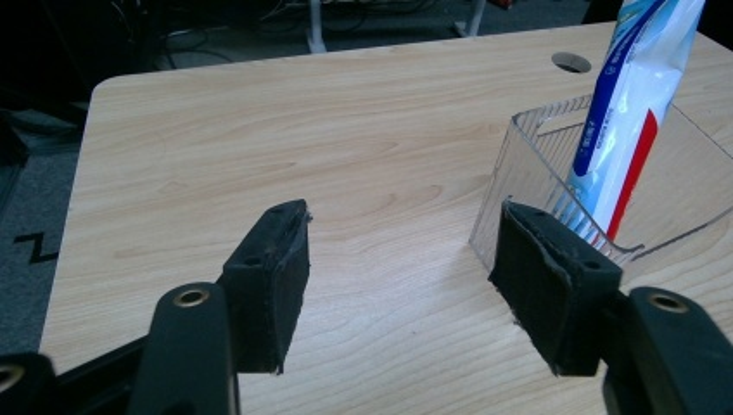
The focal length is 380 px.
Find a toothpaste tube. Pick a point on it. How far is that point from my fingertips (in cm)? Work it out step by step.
Where the fingertips would meet: pixel (398, 232), depth ≈ 11.4 cm
Toothpaste tube: pixel (642, 70), depth ≈ 20.6 cm
Forward = object depth − fingertip depth = 20.6 − 11.4 = 9.2 cm
Right of the fingertips ≈ 14.3 cm
Down from the fingertips ≈ -8.4 cm
Distance = √(forward² + right² + down²) = √(9.2² + 14.3² + (-8.4)²) = 19.0 cm
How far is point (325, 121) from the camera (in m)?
0.37
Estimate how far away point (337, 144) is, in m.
0.35
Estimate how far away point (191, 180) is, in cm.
31.5
